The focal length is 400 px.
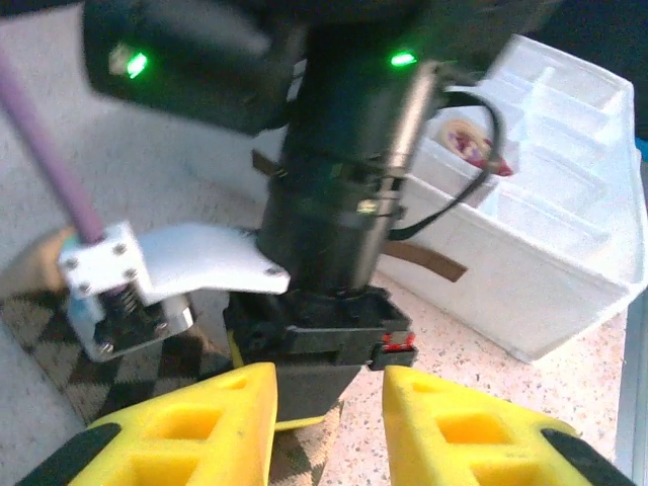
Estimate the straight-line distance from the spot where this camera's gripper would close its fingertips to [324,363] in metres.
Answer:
0.076

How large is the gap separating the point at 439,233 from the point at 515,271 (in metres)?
0.050

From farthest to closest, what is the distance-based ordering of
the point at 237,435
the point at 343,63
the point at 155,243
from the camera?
the point at 155,243 → the point at 343,63 → the point at 237,435

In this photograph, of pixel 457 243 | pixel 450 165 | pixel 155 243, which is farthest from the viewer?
pixel 450 165

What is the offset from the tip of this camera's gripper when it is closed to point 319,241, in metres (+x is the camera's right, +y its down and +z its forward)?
(-0.003, -0.035, 0.063)

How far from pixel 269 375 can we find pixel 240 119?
0.090 metres

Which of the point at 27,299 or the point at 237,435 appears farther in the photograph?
the point at 27,299

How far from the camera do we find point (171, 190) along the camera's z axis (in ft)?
1.086

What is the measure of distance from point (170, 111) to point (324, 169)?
5.7cm

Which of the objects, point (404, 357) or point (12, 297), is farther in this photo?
point (12, 297)

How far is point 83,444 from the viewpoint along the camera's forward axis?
58mm

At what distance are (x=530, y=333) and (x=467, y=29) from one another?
22.0cm

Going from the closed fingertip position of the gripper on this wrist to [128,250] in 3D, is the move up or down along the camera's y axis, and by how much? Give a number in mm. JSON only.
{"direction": "up", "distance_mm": 32}

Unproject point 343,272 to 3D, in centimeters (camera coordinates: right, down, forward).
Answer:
(0.8, 1.2, 16.2)

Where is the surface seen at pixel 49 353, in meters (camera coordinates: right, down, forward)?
(-0.161, 0.065, 0.229)

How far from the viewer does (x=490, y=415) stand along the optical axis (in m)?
0.068

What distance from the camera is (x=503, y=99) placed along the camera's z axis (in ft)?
1.330

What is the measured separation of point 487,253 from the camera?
236 millimetres

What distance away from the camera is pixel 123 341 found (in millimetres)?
136

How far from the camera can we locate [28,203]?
29.5 cm

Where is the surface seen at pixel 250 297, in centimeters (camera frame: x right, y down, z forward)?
(-3.2, 2.4, 17.3)

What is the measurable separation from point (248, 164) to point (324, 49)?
235 mm

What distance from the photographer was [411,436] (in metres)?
0.064

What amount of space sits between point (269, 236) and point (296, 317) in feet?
0.121

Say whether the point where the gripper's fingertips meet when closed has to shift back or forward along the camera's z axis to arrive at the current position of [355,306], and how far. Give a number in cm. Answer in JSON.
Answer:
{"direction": "forward", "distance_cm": 7.2}

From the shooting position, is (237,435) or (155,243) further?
(155,243)

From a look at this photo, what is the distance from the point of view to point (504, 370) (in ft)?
0.932
